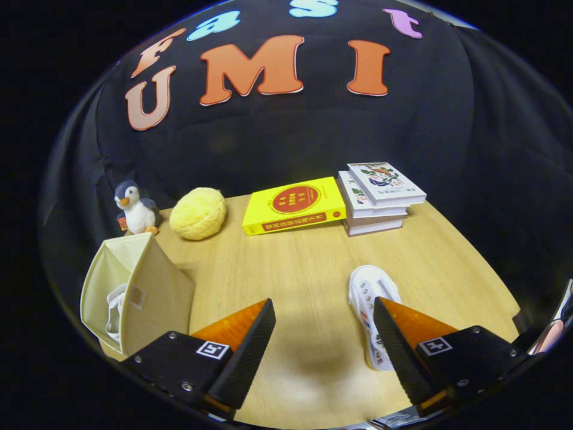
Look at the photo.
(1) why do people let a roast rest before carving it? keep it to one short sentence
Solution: resting helps the meat hold on to its juices when it's cut.
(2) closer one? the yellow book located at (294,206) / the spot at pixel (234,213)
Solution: Depth-wise, of the yellow book located at (294,206) and the spot at pixel (234,213), the nearer is the yellow book located at (294,206).
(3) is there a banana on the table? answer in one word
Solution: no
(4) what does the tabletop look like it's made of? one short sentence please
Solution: it looks like it's made of light-coloured wood.
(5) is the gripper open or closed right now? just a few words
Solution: it's open
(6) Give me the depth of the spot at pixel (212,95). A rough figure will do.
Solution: The distance between the lens and the spot at pixel (212,95) is 21 inches.
